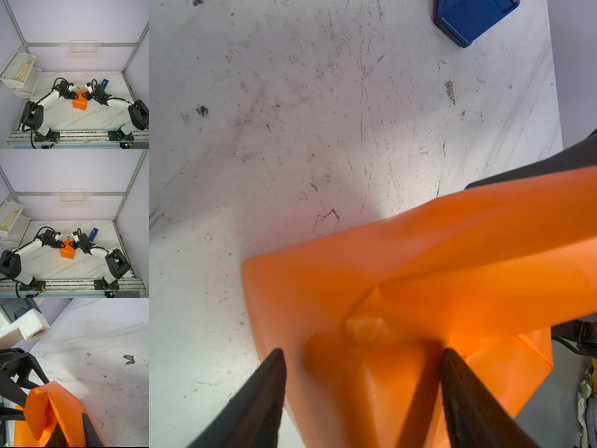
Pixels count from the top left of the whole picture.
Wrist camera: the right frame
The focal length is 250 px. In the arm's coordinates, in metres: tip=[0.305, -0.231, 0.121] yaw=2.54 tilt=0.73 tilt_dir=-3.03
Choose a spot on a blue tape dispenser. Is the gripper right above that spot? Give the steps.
Blue tape dispenser: at (470, 19)
Going straight down, the gripper lands at: (362, 366)
Gap right in the image ≈ 0.192 m
Gap up in the image ≈ 0.246 m
Image right, in the arm's axes = (cos(yaw), sin(yaw)) = (cos(2.54), sin(2.54)) = (-0.824, 0.566)
Image up, in the arm's axes = (-sin(yaw), cos(yaw)) = (-0.566, -0.824)
Move = gap right × image right + gap up × image up = 0.192 × (-0.824, 0.566) + 0.246 × (-0.566, -0.824) = (-0.297, -0.094) m
New position = tip + move = (0.305, -0.231) + (-0.297, -0.094) = (0.008, -0.325) m
Length of the move = √((-0.297)² + (-0.094)²) = 0.312 m
Lined up (within 0.02 m)? 0.312 ≥ 0.02, so no
